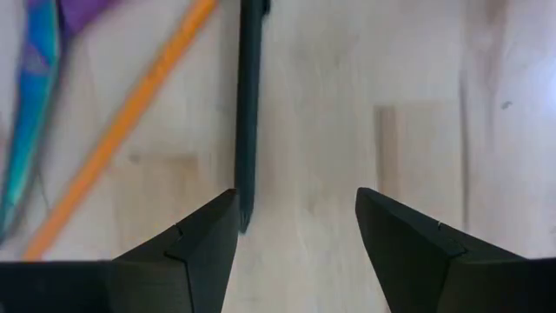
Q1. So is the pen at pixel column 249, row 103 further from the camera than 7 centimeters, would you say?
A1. Yes

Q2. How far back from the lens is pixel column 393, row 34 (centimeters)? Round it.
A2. It's 13 centimeters away.

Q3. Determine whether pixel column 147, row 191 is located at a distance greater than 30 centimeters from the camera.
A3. No

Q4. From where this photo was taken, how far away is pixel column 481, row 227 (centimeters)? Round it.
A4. Roughly 15 centimeters from the viewpoint.

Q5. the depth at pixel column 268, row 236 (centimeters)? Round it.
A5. Roughly 14 centimeters.

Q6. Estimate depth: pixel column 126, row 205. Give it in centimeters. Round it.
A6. Roughly 14 centimeters from the viewpoint.

